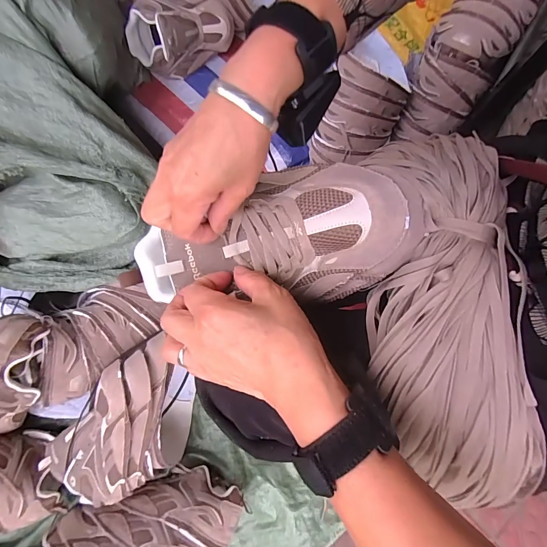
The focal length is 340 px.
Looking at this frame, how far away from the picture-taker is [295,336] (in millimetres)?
226

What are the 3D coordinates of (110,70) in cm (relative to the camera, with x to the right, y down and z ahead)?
(-34.4, -43.0, 67.5)

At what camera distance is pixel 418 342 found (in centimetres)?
28.1

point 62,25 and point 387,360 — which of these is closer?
point 387,360

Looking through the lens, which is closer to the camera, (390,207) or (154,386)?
(390,207)

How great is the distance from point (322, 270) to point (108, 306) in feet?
1.624

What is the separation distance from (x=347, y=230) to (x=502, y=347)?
152 mm

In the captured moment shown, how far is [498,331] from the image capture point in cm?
27.4

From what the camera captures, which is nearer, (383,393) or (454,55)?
(383,393)

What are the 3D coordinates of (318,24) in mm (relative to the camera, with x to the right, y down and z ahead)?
(30, -168, 212)

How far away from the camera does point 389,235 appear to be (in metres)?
0.284

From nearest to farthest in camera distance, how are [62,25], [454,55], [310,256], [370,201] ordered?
[370,201], [310,256], [62,25], [454,55]

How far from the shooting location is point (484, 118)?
0.647 metres

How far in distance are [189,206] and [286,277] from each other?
0.111 metres

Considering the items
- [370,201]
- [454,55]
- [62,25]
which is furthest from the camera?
[454,55]

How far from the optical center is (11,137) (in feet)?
1.901

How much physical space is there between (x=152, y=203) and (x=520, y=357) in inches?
12.19

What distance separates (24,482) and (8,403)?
0.151 m

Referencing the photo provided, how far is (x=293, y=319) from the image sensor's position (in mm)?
235

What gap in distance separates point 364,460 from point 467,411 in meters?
0.125

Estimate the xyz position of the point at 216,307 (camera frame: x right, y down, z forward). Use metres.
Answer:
(-0.039, 0.022, 0.236)

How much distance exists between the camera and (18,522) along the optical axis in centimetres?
62.4

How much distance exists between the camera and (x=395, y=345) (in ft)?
0.939
